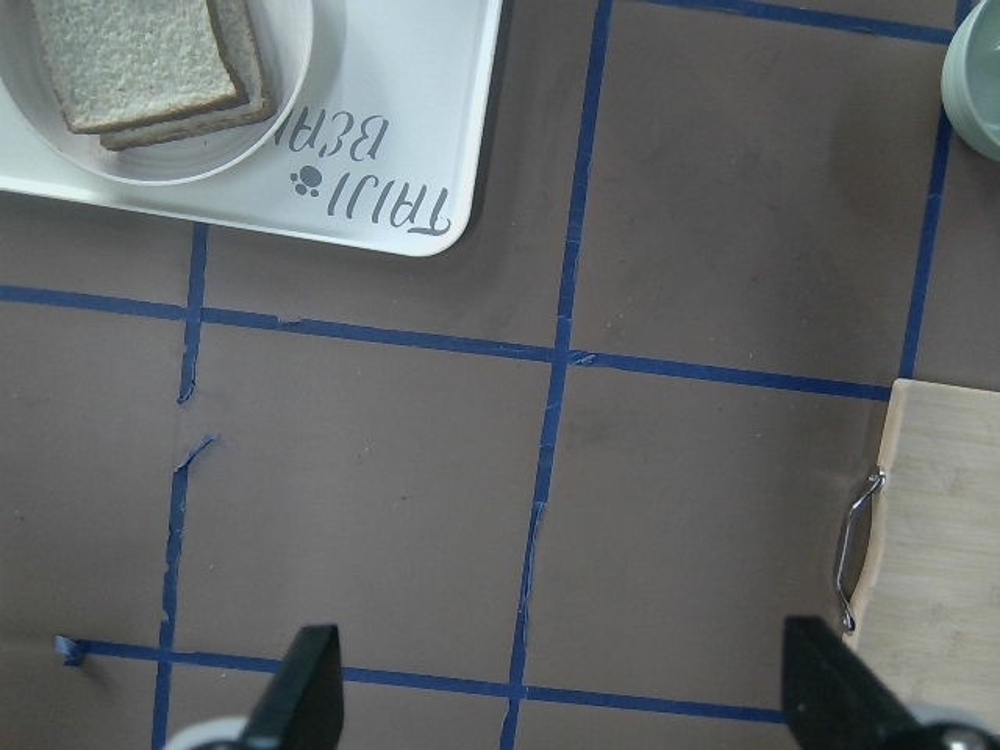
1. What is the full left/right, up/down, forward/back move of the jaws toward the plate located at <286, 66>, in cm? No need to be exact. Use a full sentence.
For the jaws to reach the plate located at <286, 66>, they need to travel 15 centimetres to the left, 22 centimetres up and 33 centimetres forward.
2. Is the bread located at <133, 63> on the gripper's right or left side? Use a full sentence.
The bread located at <133, 63> is positioned to the gripper's left.
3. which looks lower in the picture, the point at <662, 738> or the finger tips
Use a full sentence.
The point at <662, 738> is lower in the picture.
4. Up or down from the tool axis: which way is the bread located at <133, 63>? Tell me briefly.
The gripper should go up.
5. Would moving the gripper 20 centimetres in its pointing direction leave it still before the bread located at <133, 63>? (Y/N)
Y.
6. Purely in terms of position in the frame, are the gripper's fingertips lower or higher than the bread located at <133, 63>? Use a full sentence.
The gripper's fingertips are lower in the frame.
